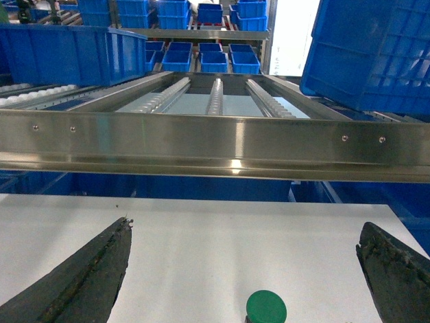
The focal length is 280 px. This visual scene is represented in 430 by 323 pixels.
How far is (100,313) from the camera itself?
8.1 cm

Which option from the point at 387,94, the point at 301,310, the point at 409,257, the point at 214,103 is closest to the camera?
the point at 409,257

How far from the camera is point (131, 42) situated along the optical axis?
1056 mm

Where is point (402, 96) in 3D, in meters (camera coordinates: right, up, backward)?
(0.329, 0.114, -0.474)

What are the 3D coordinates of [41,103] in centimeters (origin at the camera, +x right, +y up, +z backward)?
(-45.0, 14.9, -71.7)

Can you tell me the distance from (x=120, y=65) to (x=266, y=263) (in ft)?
2.821

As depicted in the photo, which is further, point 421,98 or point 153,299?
point 421,98

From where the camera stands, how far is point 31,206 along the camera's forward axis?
0.491 m

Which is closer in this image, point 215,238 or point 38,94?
point 215,238

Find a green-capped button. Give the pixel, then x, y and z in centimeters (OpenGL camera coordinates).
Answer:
[267, 307], at (5.0, -14.1, -26.2)

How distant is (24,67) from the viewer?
34.67 inches

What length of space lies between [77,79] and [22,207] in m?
0.546

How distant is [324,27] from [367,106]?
19.6 centimetres

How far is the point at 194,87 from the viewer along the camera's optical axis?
132.4 cm

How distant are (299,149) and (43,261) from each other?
409 mm

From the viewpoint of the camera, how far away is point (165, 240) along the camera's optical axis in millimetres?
429

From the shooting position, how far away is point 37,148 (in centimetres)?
43.0

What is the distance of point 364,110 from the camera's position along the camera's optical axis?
0.476m
